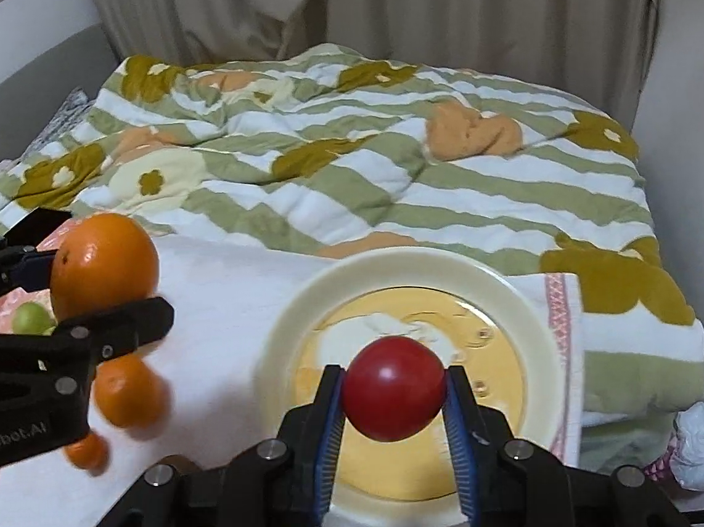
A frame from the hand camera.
(1) To get the red tomato at pixel <394, 381> over to the cream plate at pixel <470, 281>, would it have to move closer to the camera or farther from the camera?
(A) farther
(B) closer
Solution: A
(2) If you start at the orange at pixel <106, 265> and move toward the red tomato at pixel <394, 381> in the picture, do you go down or up?
(A) down
(B) up
Solution: A
(3) On screen, is the cream plate at pixel <470, 281> positioned down or up compared with the red tomato at pixel <394, 381>?
(A) down
(B) up
Solution: B
